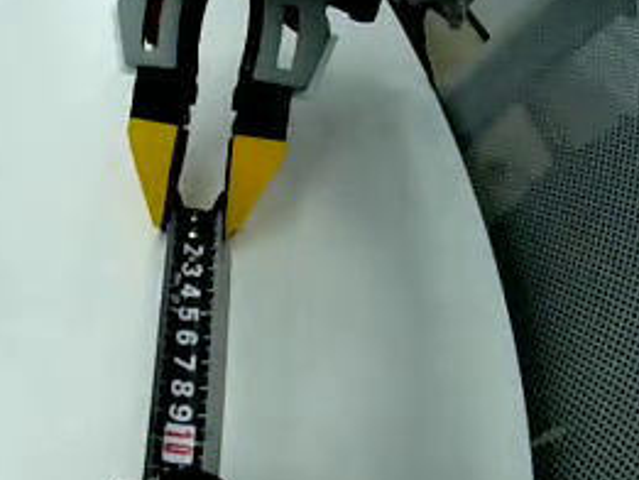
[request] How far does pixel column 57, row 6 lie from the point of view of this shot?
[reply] 0.344 m
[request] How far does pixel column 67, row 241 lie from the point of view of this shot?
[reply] 0.209 m
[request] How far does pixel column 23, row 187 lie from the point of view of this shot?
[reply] 0.223 m
